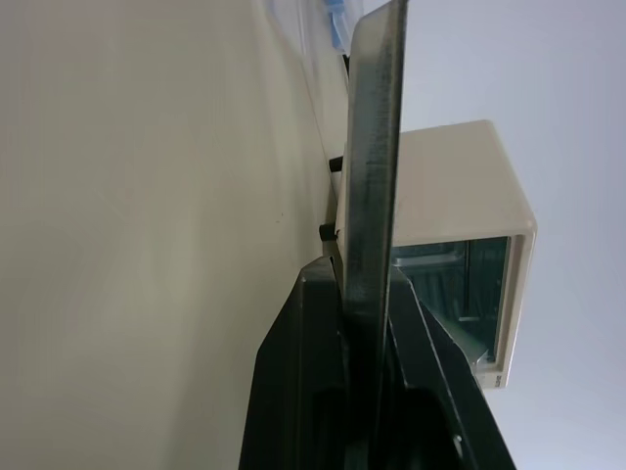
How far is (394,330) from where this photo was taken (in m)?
0.064

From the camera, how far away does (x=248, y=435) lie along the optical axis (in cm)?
5.5

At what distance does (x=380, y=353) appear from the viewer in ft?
0.199

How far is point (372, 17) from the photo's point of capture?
0.199 feet

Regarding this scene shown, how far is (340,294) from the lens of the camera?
6.9 cm
